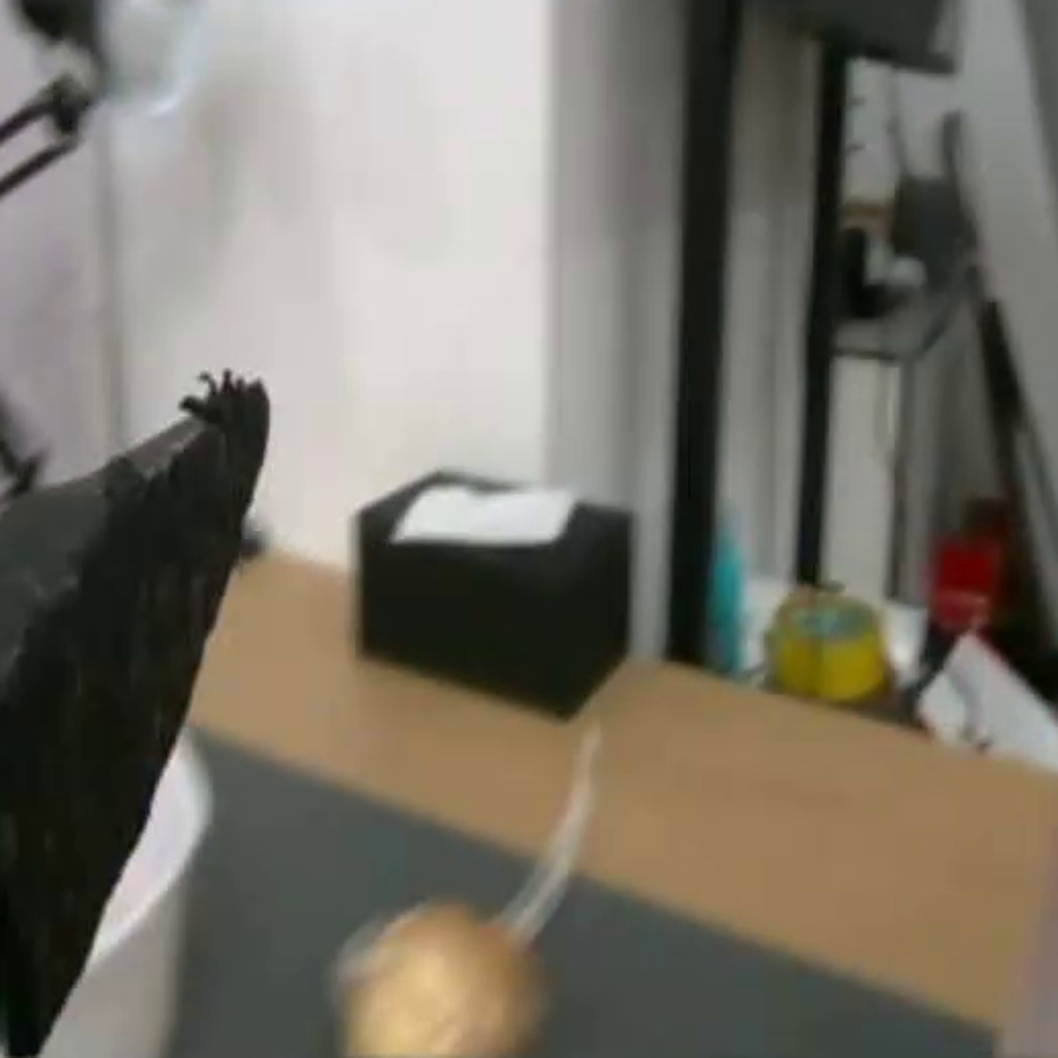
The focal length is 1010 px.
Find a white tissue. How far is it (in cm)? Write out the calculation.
Pixel: (448, 515)
Endpoints: (406, 513), (569, 517)
Size in the image = √((569 - 406)² + (517 - 513)²) = 163 px
Actual size ≈ 13.4 cm
Depth = focal length × actual size / size in the image = 1010 × 13.4 / 163 = 83.0 cm
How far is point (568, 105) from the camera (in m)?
0.878
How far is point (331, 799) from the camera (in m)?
0.666
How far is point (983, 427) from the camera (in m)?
2.871
